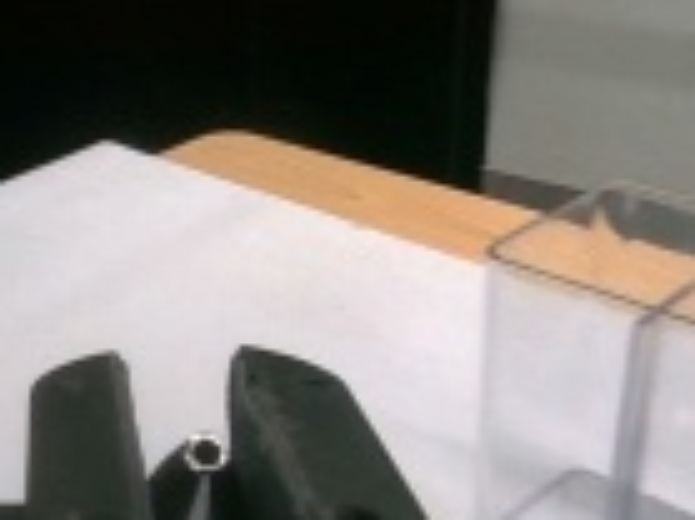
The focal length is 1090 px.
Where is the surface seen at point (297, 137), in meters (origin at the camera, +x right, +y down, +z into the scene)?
(-0.079, -0.177, 1.640)

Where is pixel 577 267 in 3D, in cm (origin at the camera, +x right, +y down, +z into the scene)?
(6.1, 0.3, 32.6)

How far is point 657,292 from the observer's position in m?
0.33

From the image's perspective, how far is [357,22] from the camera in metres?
1.52

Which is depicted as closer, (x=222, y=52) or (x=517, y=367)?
(x=517, y=367)

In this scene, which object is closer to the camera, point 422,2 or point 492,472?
point 492,472

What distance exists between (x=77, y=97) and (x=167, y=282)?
3.478 ft

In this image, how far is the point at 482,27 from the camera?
2.01 meters

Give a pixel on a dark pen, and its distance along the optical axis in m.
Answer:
[192,502], 0.096 m

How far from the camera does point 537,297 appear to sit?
0.29 m

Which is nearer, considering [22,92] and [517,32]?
[22,92]

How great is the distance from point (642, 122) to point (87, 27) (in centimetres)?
92.9

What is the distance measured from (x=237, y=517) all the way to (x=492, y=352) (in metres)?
0.22

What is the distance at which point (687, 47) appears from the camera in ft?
6.05

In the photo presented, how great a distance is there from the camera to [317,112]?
1.61 meters

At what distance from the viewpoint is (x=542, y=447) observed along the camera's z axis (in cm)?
30.5

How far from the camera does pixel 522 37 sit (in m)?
2.01

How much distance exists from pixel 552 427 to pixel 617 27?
1.68 m
